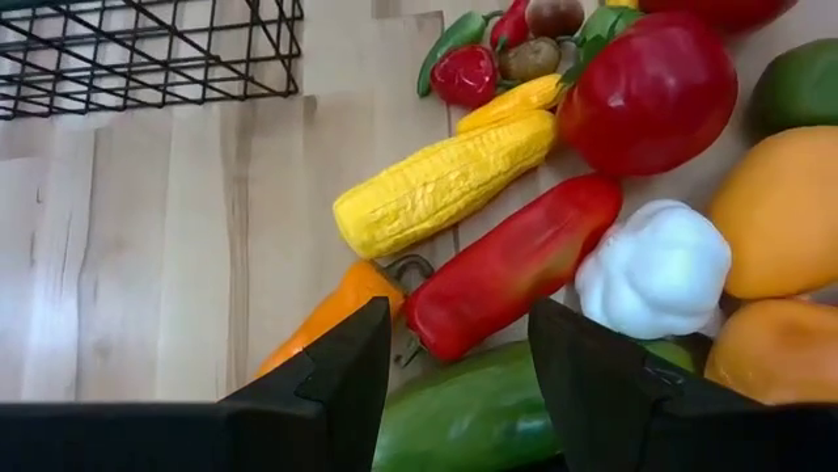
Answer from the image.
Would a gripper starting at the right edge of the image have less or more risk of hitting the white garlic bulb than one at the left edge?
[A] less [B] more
[B] more
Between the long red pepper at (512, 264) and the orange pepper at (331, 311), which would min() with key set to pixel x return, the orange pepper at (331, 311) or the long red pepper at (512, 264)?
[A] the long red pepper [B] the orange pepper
[B] the orange pepper
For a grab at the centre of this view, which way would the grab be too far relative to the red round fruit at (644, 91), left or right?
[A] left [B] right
[A] left
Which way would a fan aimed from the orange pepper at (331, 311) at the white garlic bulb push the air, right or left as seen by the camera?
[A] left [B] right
[B] right
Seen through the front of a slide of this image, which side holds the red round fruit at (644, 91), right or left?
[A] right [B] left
[A] right
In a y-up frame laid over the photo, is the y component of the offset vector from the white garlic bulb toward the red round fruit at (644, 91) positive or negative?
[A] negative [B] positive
[B] positive
